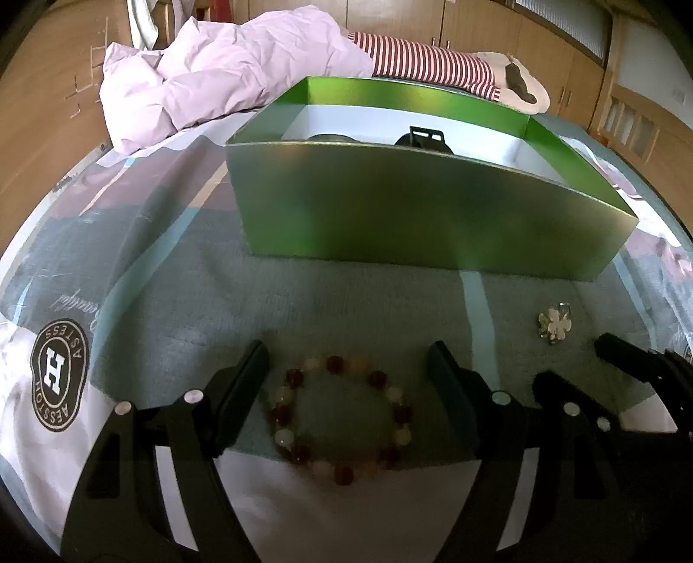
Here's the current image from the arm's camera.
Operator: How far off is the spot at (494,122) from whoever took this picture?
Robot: ~24.1cm
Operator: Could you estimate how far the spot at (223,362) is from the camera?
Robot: ~10.9cm
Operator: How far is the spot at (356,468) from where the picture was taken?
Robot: ~8.5cm
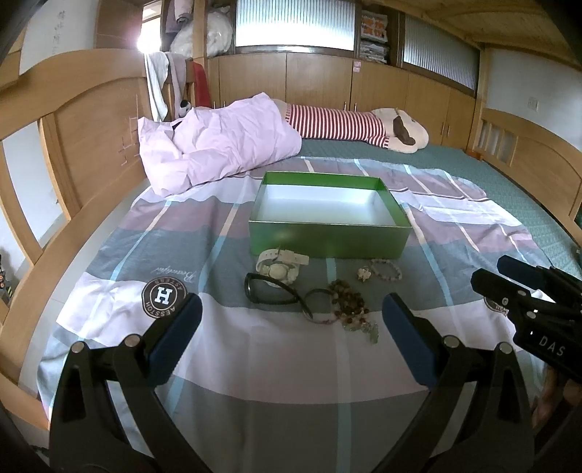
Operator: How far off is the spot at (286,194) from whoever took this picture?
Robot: ~52.7cm
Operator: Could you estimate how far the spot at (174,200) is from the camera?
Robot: ~52.6cm
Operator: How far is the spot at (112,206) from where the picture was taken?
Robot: ~44.1cm
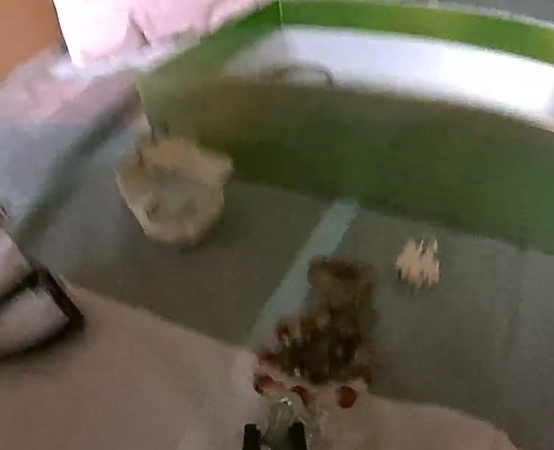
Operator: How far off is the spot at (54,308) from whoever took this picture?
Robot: ~22.5cm
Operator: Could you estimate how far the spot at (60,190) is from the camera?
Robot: ~30.8cm
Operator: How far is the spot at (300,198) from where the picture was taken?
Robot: ~26.6cm
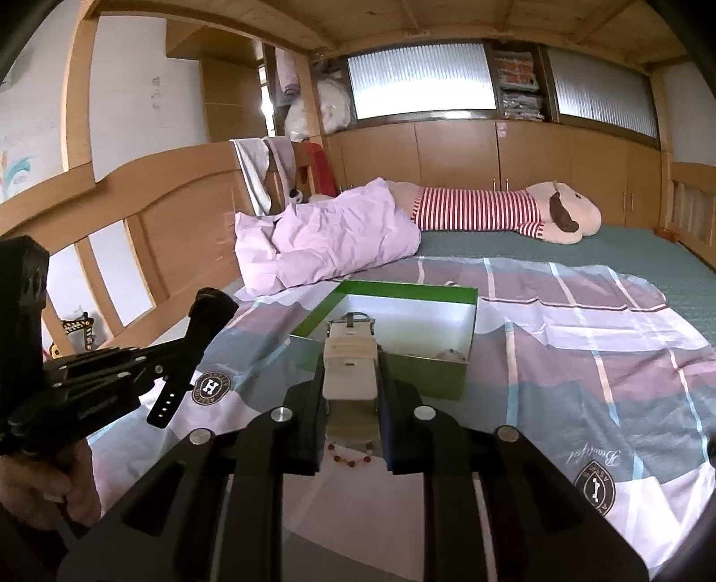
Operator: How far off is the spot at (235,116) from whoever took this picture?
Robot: ~197.4cm
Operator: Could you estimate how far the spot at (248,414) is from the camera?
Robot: ~36.5cm
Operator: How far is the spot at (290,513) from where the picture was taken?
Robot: ~22.5cm
